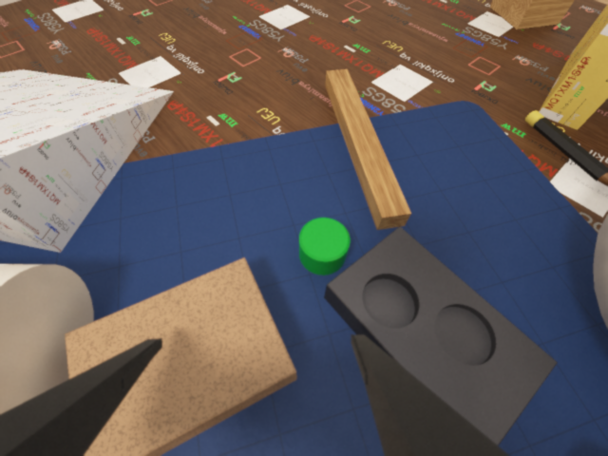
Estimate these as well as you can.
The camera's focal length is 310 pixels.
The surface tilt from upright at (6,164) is 0 degrees.
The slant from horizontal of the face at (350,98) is 0 degrees.
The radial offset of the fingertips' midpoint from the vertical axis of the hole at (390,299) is 2.8 inches.
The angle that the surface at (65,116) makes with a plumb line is 67 degrees.
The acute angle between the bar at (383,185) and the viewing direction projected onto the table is 12 degrees.
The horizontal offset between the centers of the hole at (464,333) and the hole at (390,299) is 1.5 inches.
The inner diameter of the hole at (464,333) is 1.2 inches.
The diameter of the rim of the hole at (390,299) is 1.2 inches.
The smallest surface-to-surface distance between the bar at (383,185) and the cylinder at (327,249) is 1.1 inches.
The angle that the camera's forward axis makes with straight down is 32 degrees.
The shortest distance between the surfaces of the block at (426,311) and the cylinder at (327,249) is 0.3 inches.
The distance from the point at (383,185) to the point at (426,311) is 3.5 inches.
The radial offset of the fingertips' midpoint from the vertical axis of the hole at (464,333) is 3.9 inches.
